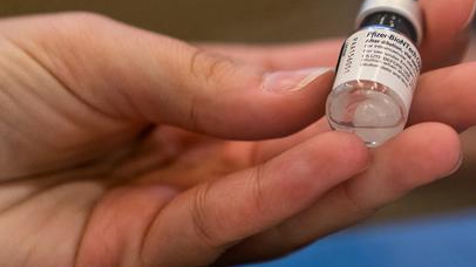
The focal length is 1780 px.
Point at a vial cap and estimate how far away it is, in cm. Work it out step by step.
Pixel: (393, 7)
Edges: (362, 1), (422, 15)
Size in pixels = √((422 − 362)² + (15 − 1)²) = 62 px
True size ≈ 1.3 cm
Distance from the camera = focal length × true size ÷ size in pixels = 1780 × 1.3 ÷ 62 = 37.3 cm
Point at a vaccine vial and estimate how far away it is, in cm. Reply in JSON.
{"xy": [378, 69], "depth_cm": 35.4}
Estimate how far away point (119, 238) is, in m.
0.380
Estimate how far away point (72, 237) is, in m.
0.381
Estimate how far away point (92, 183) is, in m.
0.400
